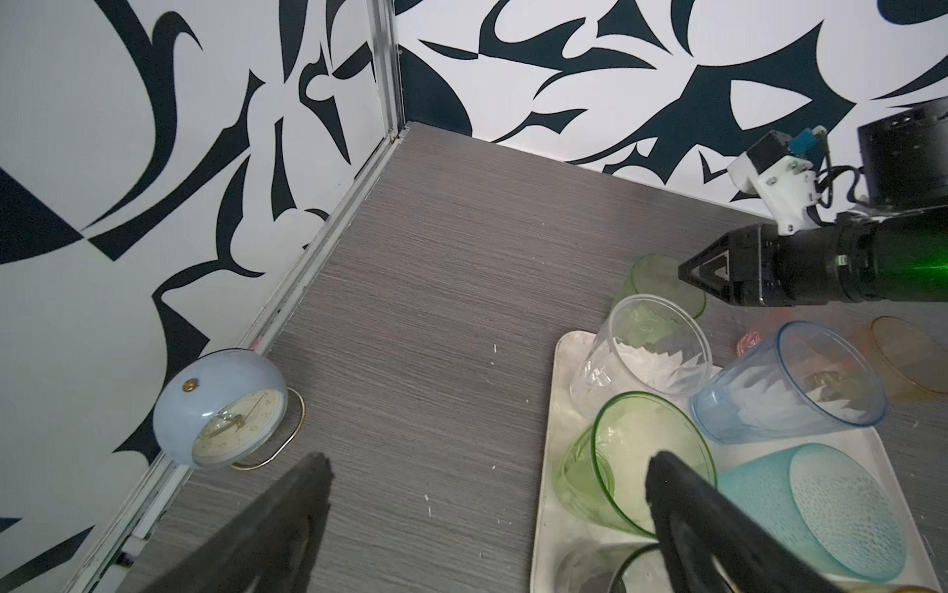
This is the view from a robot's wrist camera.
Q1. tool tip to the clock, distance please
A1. The clock is 25.5 centimetres away.

